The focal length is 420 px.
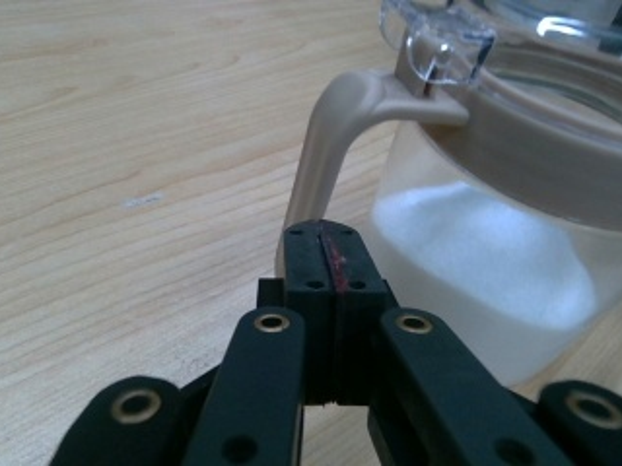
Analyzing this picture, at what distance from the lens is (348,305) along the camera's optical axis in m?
0.08

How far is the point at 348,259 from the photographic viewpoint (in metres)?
0.09

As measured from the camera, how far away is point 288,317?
0.247 ft

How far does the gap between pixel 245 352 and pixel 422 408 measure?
27mm

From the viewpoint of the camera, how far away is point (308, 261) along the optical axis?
0.305 ft

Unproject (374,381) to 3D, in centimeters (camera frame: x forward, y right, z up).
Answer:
(8.1, 1.2, -2.8)

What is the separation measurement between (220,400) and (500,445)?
3.5cm

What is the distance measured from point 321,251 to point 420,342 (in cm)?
3.5

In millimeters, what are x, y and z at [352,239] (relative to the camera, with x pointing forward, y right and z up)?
(107, 10, -2)

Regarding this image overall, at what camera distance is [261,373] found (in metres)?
0.06

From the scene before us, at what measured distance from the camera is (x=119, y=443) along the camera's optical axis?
0.05 metres

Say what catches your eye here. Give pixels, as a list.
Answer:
- beige handle [321, 166]

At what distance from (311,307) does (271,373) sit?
2.2 cm

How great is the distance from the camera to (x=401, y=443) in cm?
6.8

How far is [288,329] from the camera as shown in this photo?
0.07 metres
